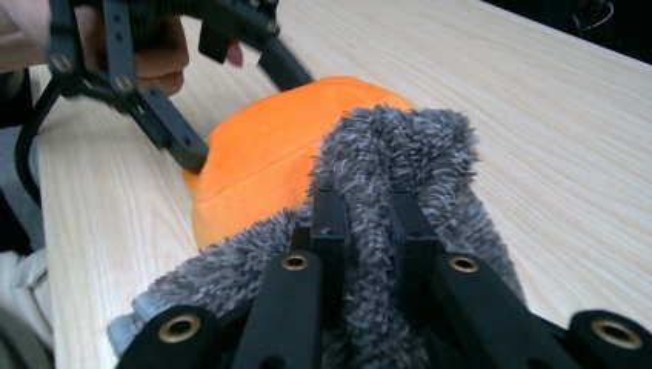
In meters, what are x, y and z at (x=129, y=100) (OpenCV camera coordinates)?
(-0.088, -0.038, 0.149)

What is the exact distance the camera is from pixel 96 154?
0.29 meters

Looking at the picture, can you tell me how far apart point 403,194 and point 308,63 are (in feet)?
1.09

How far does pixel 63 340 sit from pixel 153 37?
7.03 inches

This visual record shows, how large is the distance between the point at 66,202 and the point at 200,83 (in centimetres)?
17.6

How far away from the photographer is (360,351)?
7.4 centimetres

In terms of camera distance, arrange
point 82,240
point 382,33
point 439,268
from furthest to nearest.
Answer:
point 382,33
point 82,240
point 439,268

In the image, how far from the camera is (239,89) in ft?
1.15

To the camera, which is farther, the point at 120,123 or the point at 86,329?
the point at 120,123

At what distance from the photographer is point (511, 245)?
222 mm

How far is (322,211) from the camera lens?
0.274 ft

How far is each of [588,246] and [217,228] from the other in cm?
23.5

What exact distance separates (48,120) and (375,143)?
0.36 metres

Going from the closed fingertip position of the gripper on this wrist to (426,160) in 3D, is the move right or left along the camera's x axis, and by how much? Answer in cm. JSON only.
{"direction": "right", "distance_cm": 2.2}

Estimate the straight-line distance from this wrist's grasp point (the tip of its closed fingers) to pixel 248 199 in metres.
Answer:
0.05

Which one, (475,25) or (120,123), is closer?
(120,123)

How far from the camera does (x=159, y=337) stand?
5.5cm

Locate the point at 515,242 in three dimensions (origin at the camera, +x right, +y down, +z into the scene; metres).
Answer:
(0.128, 0.039, 0.223)

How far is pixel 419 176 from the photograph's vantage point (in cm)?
10.2

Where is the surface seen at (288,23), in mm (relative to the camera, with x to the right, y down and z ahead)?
(-52, -223, 463)

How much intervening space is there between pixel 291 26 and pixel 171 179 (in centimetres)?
29.6

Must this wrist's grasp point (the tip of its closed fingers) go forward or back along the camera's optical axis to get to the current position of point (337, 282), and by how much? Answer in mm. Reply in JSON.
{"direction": "back", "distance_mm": 37}

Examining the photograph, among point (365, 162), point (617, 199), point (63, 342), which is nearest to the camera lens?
point (365, 162)

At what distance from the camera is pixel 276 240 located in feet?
0.30

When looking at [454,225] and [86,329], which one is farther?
[86,329]

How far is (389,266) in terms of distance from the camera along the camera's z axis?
0.08 m

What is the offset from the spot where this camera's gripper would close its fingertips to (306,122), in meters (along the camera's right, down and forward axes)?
(-0.017, -0.034, 0.037)
